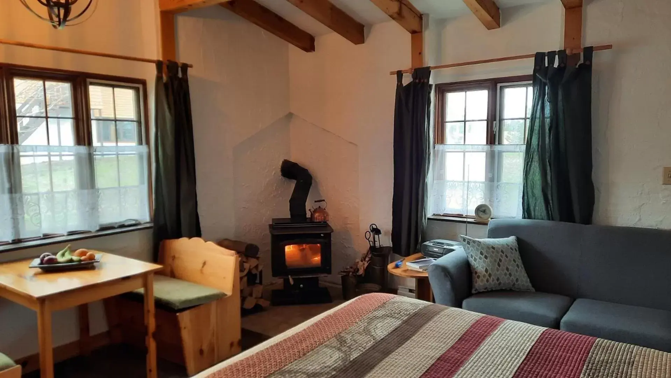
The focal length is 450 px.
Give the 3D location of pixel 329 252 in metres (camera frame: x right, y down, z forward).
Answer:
(-0.05, 0.56, 3.99)

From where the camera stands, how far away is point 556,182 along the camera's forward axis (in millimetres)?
3082

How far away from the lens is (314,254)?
4.03 m

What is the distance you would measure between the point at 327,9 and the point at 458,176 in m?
1.72

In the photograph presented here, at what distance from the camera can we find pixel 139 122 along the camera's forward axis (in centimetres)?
343

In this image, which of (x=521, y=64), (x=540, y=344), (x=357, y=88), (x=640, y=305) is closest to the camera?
(x=540, y=344)

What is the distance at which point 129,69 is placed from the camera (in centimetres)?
332

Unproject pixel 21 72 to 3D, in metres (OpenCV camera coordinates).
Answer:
(-1.94, -0.72, 2.79)

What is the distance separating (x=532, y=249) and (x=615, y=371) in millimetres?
1693

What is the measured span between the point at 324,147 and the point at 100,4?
220cm

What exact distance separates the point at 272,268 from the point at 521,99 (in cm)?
245

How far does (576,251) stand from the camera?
2945 millimetres

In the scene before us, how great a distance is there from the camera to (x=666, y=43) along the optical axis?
283 cm

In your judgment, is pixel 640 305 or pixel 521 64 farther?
pixel 521 64

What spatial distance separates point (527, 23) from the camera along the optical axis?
3309 millimetres

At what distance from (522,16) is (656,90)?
103 centimetres

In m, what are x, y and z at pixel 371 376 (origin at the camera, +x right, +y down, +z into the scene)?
(0.12, 0.59, 1.43)

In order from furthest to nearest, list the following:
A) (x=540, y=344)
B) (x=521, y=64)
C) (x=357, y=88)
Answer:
1. (x=357, y=88)
2. (x=521, y=64)
3. (x=540, y=344)

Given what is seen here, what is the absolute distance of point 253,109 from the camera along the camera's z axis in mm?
4180

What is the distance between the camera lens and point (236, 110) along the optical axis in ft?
13.2

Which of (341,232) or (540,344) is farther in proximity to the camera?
(341,232)

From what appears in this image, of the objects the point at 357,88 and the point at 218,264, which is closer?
the point at 218,264

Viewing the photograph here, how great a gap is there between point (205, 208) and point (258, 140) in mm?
877
